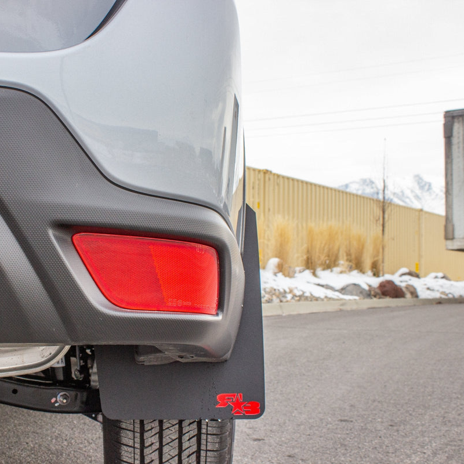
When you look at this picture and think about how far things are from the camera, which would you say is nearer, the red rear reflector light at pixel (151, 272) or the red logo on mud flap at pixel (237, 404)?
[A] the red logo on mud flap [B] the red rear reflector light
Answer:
B
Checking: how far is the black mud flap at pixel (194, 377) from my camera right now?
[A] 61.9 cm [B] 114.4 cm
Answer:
B
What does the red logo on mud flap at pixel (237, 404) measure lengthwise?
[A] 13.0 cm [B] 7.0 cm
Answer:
B
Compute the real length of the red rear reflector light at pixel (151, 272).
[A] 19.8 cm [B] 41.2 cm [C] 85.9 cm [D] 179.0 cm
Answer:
A
